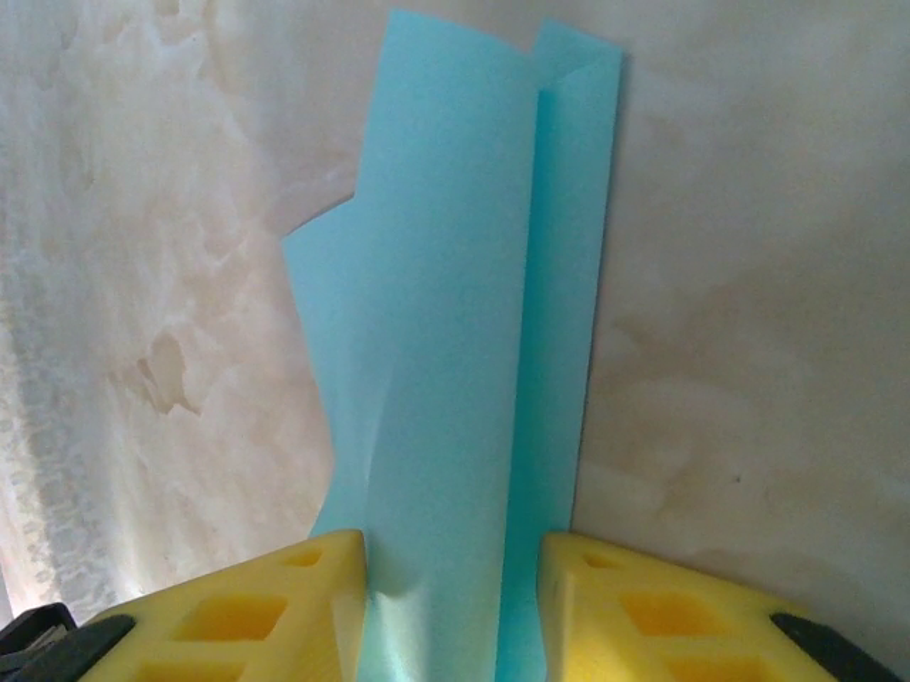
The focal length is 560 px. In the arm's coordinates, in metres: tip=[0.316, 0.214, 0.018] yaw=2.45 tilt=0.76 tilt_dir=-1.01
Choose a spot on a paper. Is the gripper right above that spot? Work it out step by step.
Paper: pixel (413, 297)
Going straight down, the gripper lands at: (464, 554)
Gap right in the picture ≈ -0.014 m
Gap up in the picture ≈ 0.042 m
Picture right, in the arm's axes = (cos(yaw), sin(yaw)) = (cos(2.45), sin(2.45)) = (-0.770, 0.638)
Picture up, in the arm's axes = (-sin(yaw), cos(yaw)) = (-0.638, -0.770)
Move = gap right * picture right + gap up * picture up = -0.014 * (-0.770, 0.638) + 0.042 * (-0.638, -0.770) = (-0.016, -0.041) m
Goal = tip + move = (0.316, 0.214) + (-0.016, -0.041) = (0.300, 0.173) m
Length of the move = sqrt((-0.016)^2 + (-0.041)^2) = 0.044 m
Lined up (within 0.02 m)? 0.044 >= 0.02, so no
